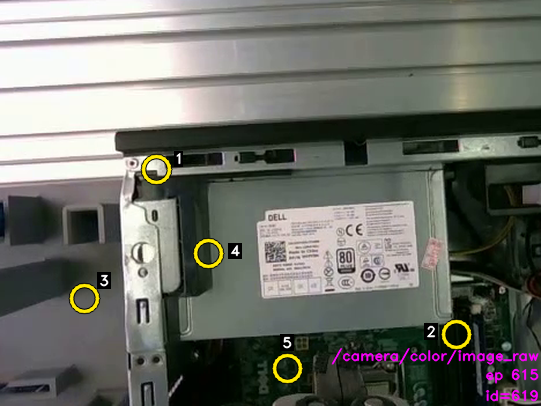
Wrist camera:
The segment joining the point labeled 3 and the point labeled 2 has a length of 11.8 inches.
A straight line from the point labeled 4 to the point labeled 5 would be 7.0 inches long.
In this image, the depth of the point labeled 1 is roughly 8.6 inches.
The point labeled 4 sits 8.9 inches from the camera.
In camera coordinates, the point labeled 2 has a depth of 13.8 inches.
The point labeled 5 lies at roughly 14.2 inches from the camera.
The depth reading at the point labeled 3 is 15.1 inches.
